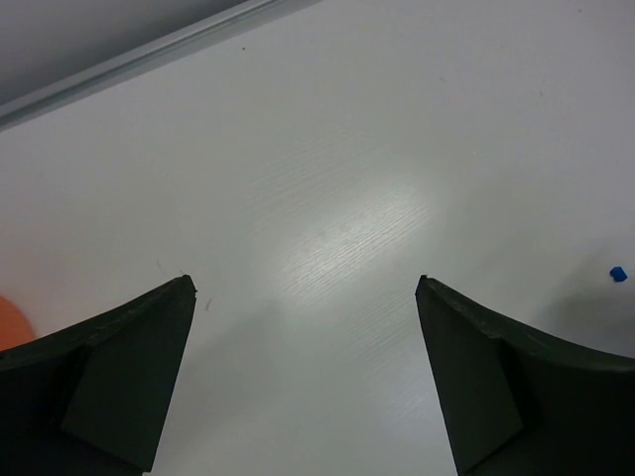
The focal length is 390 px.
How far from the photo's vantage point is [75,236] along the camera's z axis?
1.130 ft

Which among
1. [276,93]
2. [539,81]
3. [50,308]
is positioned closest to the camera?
[50,308]

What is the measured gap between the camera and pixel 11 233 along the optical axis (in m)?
0.334

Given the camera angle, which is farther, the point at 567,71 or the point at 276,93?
the point at 567,71

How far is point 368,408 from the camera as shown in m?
0.375

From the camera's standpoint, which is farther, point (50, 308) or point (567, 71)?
point (567, 71)

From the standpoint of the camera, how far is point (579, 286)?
0.448 meters

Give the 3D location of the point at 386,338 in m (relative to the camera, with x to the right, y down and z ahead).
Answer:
(0.065, 0.100, 0.390)

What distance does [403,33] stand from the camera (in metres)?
0.450

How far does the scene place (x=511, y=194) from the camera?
0.447 m

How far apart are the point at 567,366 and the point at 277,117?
379 mm

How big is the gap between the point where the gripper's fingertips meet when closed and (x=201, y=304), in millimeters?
237

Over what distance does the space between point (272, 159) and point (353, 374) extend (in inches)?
8.97

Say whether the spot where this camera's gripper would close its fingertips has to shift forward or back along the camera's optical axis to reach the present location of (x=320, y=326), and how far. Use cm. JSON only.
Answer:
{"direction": "forward", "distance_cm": 22.9}

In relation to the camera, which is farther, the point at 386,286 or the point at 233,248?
the point at 386,286

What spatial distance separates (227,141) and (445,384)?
1.088 feet

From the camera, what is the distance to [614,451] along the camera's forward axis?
2.15 inches

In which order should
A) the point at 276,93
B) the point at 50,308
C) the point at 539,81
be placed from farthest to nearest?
the point at 539,81 > the point at 276,93 > the point at 50,308

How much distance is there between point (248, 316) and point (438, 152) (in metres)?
0.271

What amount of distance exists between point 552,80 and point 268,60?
0.356 meters

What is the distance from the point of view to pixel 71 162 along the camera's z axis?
353 mm

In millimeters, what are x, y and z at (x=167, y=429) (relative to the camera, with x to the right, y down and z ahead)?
(-134, 167, 336)

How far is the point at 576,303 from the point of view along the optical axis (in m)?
0.443

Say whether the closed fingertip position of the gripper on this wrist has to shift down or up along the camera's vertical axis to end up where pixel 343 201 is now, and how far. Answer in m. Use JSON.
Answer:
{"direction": "up", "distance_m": 0.056}

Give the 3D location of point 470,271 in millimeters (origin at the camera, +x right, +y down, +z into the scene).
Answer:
(162, 35, 421)

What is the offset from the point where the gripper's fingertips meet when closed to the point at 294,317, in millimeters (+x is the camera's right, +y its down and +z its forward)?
(-19, 58, 225)

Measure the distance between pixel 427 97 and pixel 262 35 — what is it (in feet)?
0.638
